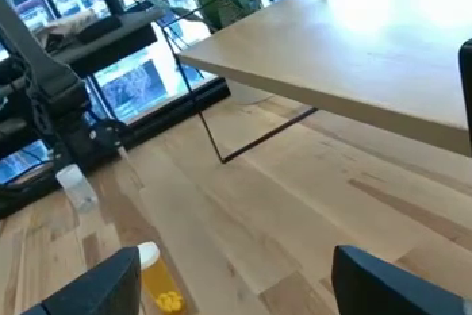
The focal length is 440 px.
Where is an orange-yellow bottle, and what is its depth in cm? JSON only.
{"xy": [158, 283], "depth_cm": 34.2}
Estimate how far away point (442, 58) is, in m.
0.208
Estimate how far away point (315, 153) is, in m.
0.482
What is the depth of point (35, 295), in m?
0.477
